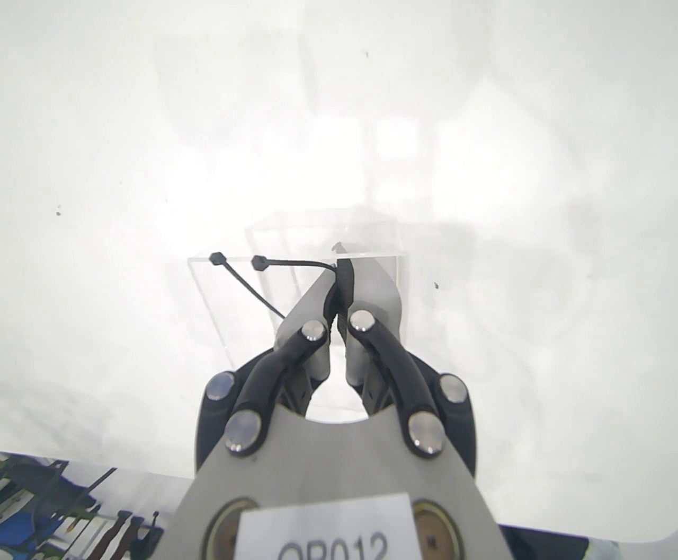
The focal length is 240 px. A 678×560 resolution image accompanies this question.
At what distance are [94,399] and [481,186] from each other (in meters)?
0.414

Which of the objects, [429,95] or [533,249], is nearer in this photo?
[429,95]

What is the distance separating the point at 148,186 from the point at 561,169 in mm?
199

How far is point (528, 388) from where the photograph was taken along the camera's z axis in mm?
152

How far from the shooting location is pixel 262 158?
0.113 m

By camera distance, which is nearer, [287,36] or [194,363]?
[287,36]

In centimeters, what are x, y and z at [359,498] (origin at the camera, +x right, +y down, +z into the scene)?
(0.1, 4.7, 4.7)

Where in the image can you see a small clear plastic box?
(212,297)

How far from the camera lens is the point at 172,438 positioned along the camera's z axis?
0.270 meters

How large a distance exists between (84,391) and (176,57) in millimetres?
346

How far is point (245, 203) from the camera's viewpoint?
125 mm

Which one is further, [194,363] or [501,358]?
[194,363]

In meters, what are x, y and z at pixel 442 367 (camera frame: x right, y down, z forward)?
(0.057, 0.070, 0.156)

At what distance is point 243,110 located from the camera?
10.4 centimetres

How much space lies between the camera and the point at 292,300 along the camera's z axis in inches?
5.97

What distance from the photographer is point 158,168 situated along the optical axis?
0.401 feet

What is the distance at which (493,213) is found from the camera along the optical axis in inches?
4.25
